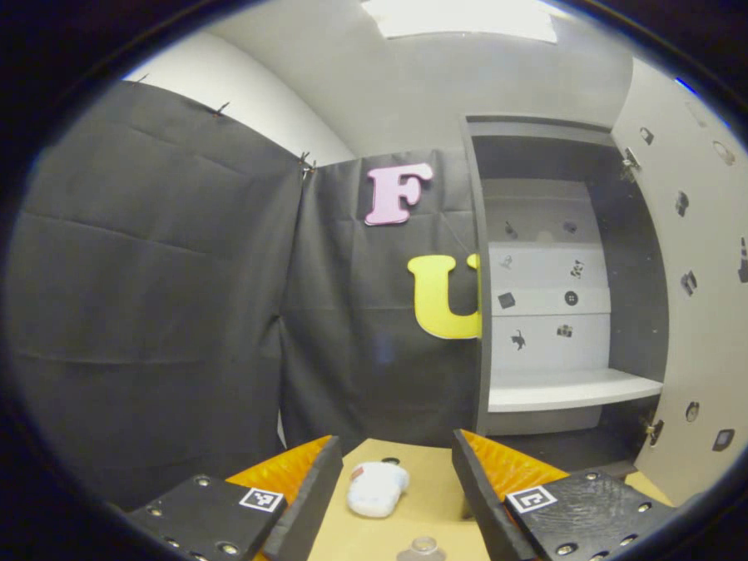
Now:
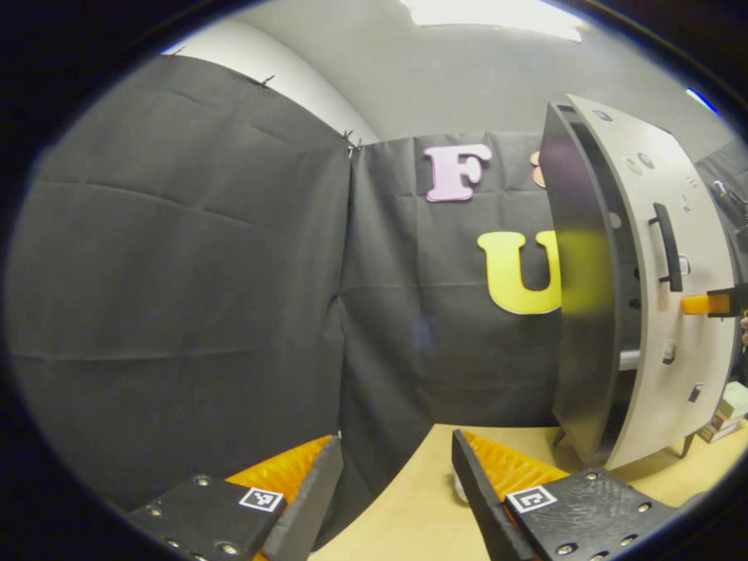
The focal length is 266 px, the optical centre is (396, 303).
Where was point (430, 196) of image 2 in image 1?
[368, 220]
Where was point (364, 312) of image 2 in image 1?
[301, 331]
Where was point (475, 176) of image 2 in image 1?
[413, 198]
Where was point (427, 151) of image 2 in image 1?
[371, 173]
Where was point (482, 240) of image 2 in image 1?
[412, 263]
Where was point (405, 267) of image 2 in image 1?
[339, 290]
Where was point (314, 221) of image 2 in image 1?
[259, 246]
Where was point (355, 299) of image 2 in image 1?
[295, 319]
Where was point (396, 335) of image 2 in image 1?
[329, 354]
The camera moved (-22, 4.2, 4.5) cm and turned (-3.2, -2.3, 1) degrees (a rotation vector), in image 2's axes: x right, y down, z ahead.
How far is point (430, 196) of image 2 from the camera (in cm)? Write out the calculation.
Same point in image 1: (368, 220)
Lens distortion: too large to triangulate
Estimated depth ≈ 101.1 cm
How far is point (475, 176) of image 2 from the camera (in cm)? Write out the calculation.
Same point in image 1: (413, 198)
Lens distortion: too large to triangulate
Estimated depth ≈ 96.7 cm
